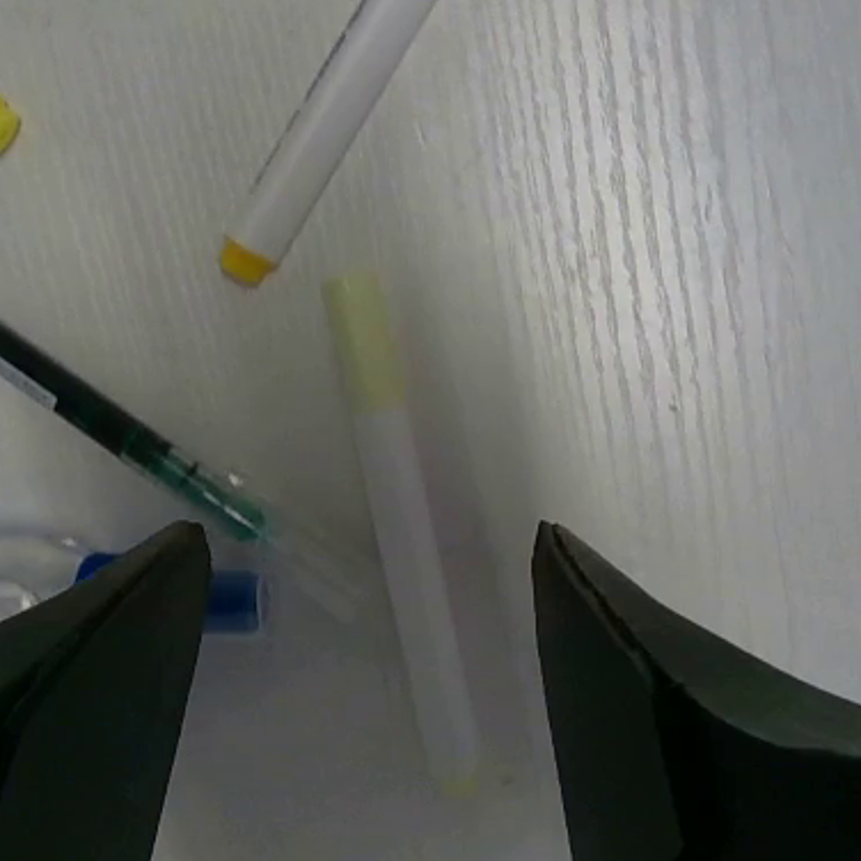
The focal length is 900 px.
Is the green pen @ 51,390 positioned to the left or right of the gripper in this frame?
left
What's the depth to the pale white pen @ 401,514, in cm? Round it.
21
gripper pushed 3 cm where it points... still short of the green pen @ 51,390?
Yep
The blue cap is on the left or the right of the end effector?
left
